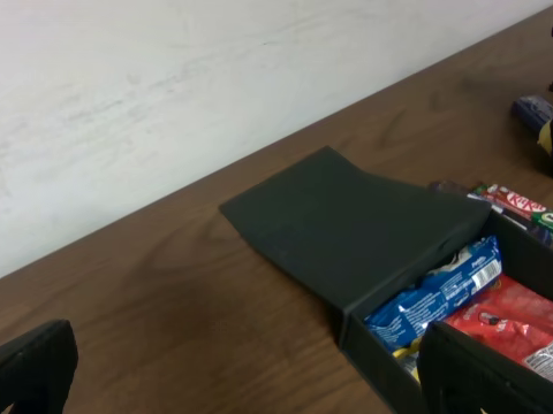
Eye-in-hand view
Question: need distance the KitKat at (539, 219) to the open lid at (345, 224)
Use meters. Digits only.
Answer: 0.227

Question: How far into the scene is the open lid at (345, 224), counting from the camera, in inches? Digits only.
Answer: 17.8

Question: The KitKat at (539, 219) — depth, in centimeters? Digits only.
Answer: 46.3

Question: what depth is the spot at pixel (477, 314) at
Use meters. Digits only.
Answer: 0.368

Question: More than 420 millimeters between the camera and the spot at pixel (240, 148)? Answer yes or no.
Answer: Yes

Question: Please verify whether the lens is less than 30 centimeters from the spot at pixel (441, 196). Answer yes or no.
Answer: No

